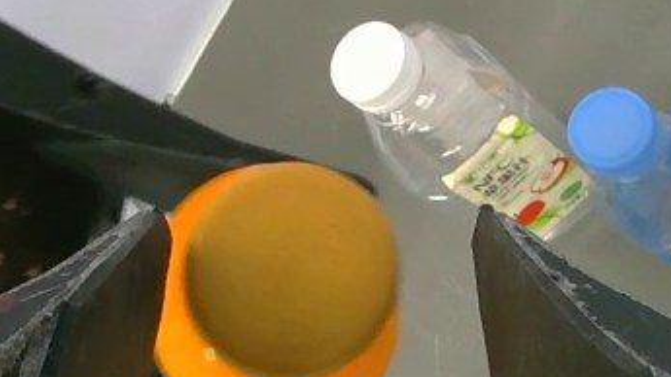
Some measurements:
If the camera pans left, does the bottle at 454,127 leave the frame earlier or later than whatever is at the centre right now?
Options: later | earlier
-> earlier
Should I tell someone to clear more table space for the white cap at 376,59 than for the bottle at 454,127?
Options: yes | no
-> no
